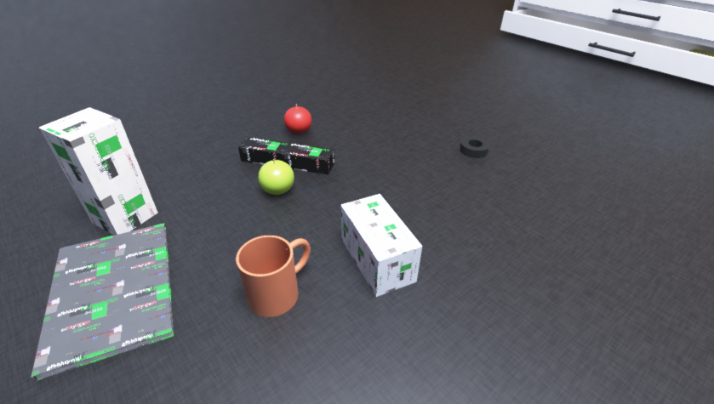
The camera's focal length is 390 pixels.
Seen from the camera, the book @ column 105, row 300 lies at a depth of 54.8 centimetres.
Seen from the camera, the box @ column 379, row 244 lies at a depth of 54.5 centimetres.
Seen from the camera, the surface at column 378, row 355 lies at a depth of 50.0 centimetres.
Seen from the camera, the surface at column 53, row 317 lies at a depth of 52.6 centimetres.
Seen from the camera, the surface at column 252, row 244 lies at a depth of 54.0 centimetres.
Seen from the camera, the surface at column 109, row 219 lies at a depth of 63.2 centimetres.
